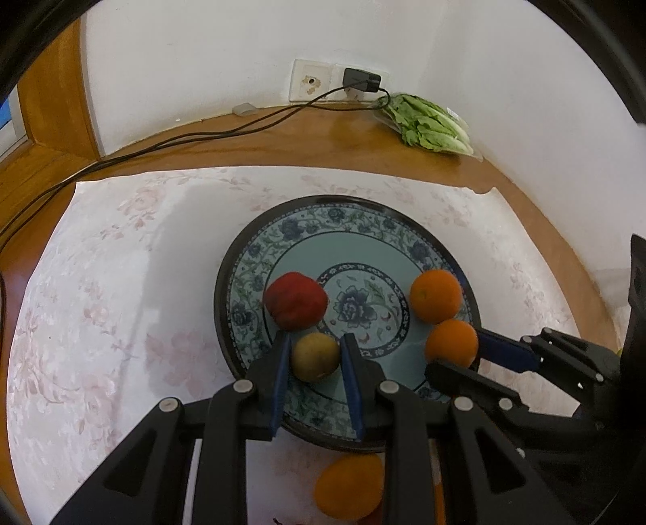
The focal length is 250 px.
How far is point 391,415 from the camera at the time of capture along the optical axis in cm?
6.6

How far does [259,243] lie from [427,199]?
0.675 feet

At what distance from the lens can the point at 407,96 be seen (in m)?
0.35

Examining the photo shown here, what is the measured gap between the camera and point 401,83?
474 millimetres

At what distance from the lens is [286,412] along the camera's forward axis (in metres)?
0.10

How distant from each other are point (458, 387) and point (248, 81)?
45.6cm

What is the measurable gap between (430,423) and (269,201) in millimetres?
199

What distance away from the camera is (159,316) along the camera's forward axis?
129 millimetres

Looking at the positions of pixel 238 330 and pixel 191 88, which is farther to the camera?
pixel 191 88

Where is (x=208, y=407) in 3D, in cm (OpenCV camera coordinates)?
(-3.3, 4.1, 6.5)

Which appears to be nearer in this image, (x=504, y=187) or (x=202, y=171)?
(x=202, y=171)

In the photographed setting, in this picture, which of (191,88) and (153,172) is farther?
(191,88)

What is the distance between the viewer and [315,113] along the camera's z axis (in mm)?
366

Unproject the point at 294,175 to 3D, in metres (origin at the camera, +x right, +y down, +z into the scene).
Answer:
(-0.019, -0.103, 0.239)

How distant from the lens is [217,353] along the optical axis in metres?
0.12

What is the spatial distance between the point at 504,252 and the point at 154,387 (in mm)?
346

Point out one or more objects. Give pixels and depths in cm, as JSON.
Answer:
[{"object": "red apple", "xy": [295, 301], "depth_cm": 11.9}, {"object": "blue-patterned plate", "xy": [282, 249], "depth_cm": 16.4}, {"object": "orange", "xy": [436, 295], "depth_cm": 13.5}, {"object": "small yellow-brown fruit", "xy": [315, 355], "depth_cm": 10.8}]

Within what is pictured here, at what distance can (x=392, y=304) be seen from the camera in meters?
0.16
